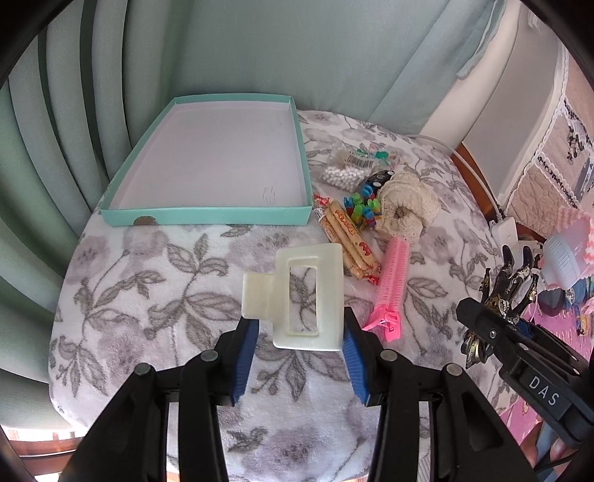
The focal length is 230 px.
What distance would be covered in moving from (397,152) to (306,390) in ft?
1.347

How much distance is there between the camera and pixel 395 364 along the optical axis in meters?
0.070

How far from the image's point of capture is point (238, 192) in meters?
0.246

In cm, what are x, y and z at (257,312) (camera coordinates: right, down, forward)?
(-1.9, 2.7, 10.6)

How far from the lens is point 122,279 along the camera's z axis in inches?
6.81

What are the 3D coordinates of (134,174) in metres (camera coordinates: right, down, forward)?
(-0.218, -0.109, 0.237)

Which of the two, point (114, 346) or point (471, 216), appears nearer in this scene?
point (114, 346)

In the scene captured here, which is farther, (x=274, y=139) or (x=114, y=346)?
(x=274, y=139)

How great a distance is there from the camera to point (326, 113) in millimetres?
382

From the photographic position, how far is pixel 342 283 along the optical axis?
0.346 ft

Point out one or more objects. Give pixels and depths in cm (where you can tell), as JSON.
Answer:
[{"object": "teal box lid", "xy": [208, 215], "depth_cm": 20.4}, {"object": "pink hair roller", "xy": [394, 282], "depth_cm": 20.0}, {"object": "cream lace scrunchie", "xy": [405, 207]}, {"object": "snack pack", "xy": [349, 237], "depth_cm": 20.0}]

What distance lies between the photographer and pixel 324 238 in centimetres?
23.7

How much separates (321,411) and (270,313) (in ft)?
0.363

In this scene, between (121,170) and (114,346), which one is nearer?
(114,346)

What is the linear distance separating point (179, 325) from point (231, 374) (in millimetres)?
123

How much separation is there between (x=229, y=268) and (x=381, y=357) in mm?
159

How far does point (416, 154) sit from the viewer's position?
38.5 centimetres

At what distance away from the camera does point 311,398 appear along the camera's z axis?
0.156 meters
